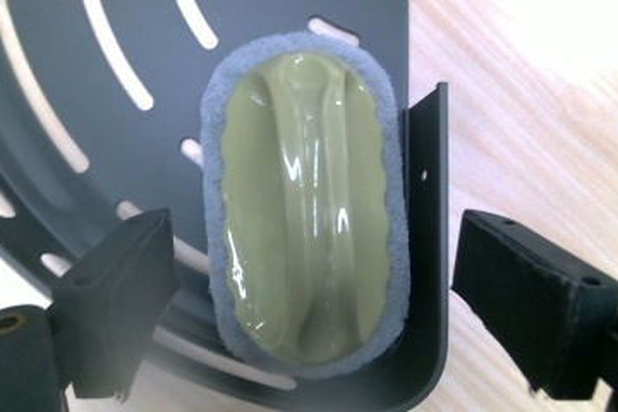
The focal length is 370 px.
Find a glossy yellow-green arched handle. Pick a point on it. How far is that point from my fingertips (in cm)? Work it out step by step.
Where the fingertips would meet: at (312, 227), depth ~ 11.2 cm
Glossy yellow-green arched handle: at (304, 179), depth ~ 12.4 cm
Forward = object depth - fingertip depth = 12.4 - 11.2 = 1.2 cm
Right of the fingertips ~ -0.2 cm
Down from the fingertips ~ -1.5 cm
Distance = sqrt(forward**2 + right**2 + down**2) = sqrt(1.2**2 + (-0.2)**2 + (-1.5)**2) = 1.9 cm
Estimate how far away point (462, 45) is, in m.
0.175
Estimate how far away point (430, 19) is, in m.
0.174
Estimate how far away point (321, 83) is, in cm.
12.6
